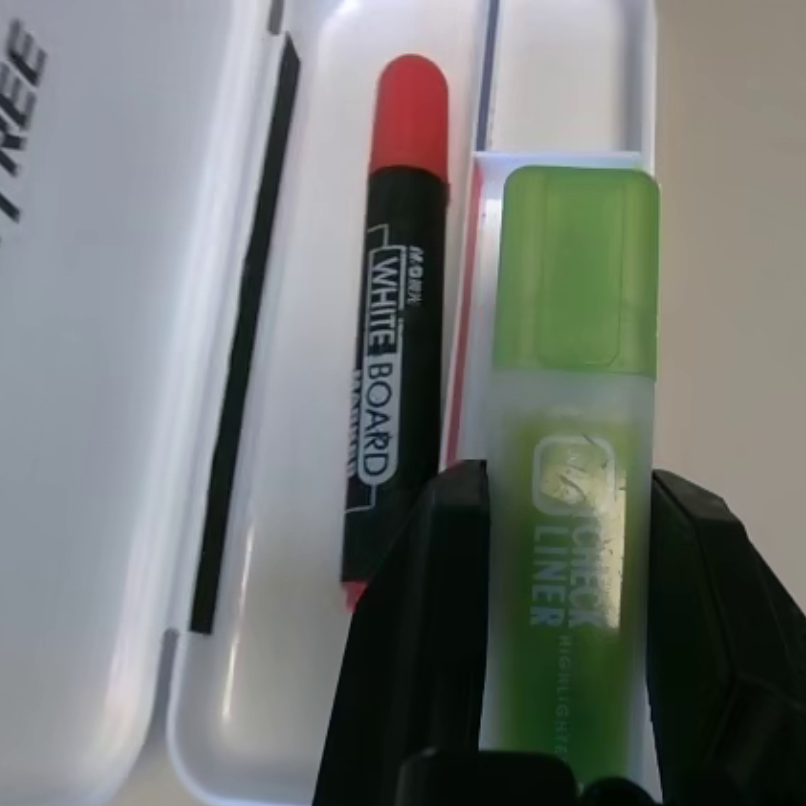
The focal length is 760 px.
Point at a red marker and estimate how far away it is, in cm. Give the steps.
Position in the image: (397, 378)
Edges: (358, 330), (440, 335)
Span in pixels = √((440 - 358)² + (335 - 330)²) = 82 px
Physical span ≈ 1.6 cm
Distance from the camera = focal length · physical span / span in pixels = 760 · 1.6 / 82 = 14.8 cm
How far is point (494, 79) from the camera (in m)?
0.18
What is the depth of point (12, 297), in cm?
12.0
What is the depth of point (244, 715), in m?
0.15
